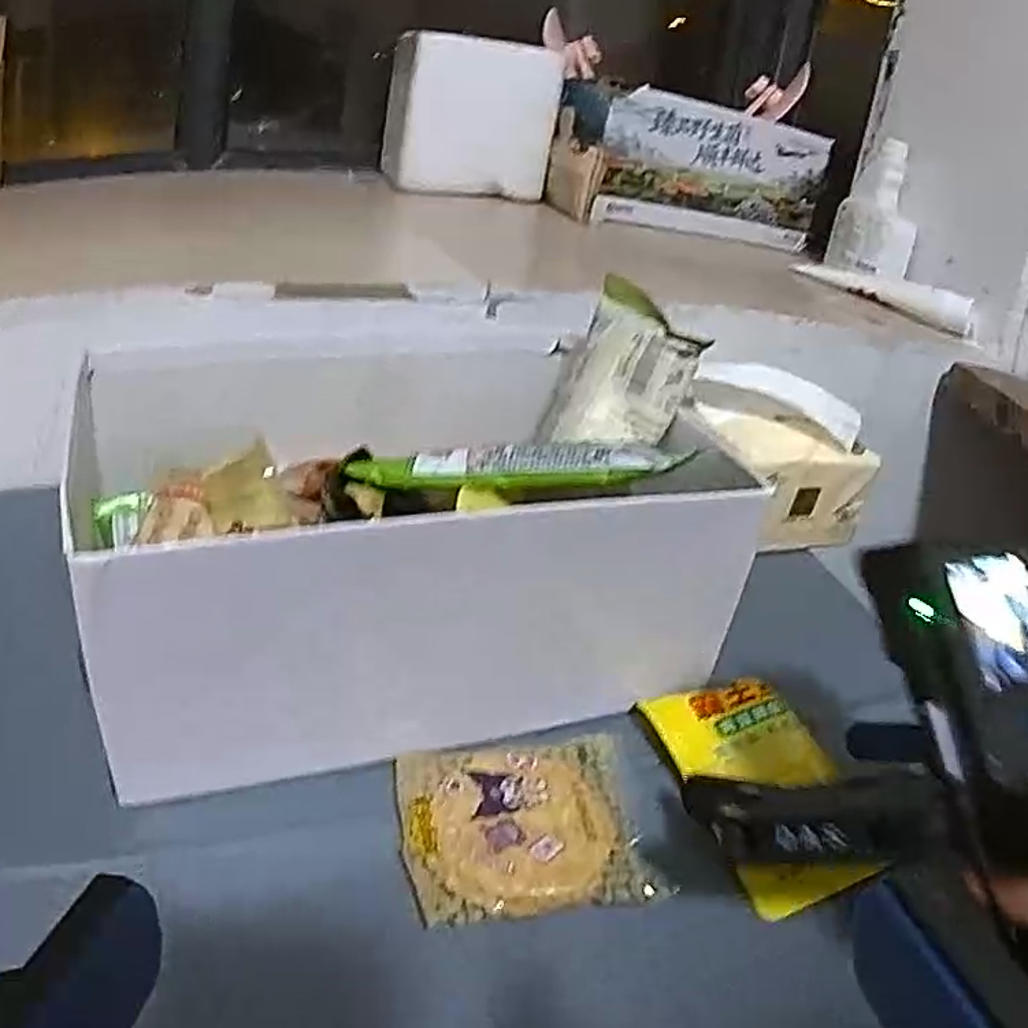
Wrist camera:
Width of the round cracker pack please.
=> 8.9 centimeters.
